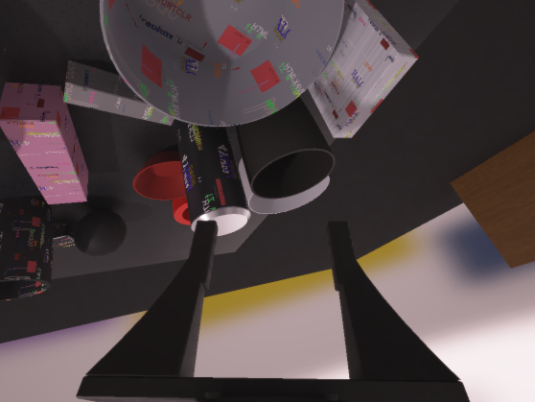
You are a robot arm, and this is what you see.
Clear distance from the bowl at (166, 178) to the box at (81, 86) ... 54 mm
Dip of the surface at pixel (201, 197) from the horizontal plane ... 90 deg
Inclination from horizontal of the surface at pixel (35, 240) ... 86 deg
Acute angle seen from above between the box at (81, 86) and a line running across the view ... 36 deg
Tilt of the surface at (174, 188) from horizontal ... 58 deg
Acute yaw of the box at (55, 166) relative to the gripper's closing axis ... 70 deg
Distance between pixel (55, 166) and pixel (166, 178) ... 137 mm
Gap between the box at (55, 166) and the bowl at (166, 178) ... 47 mm
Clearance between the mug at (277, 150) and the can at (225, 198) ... 6 mm
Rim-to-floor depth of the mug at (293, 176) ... 103 mm
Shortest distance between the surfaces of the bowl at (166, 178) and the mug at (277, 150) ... 66 mm
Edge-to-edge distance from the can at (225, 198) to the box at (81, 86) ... 8 mm
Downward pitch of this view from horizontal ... 24 deg
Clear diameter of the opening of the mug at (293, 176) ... 81 mm
